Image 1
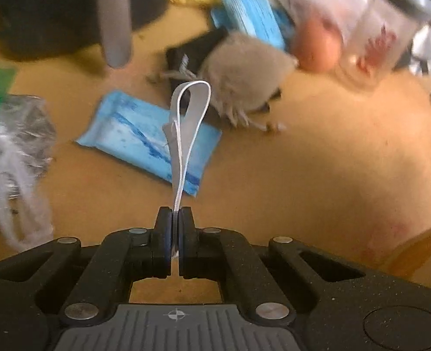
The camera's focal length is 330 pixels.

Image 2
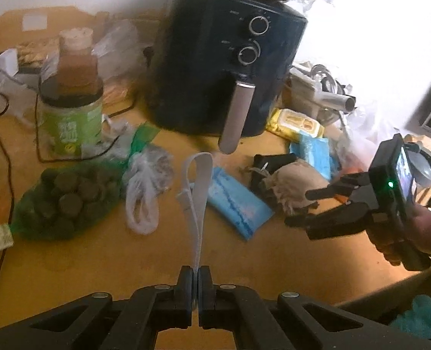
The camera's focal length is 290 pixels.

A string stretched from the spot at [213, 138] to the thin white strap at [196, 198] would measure 39.0 cm.
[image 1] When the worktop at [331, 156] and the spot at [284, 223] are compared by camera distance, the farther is the worktop at [331, 156].
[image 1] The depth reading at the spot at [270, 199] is 30.4 cm.
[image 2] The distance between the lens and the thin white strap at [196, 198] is 15.4 cm.
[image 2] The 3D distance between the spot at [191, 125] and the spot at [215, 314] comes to 43.8 cm.
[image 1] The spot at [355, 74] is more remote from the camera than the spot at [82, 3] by 11.2 cm.
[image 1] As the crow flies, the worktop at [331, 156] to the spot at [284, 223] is 10.5 cm.
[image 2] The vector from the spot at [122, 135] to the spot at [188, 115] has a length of 12.0 cm.
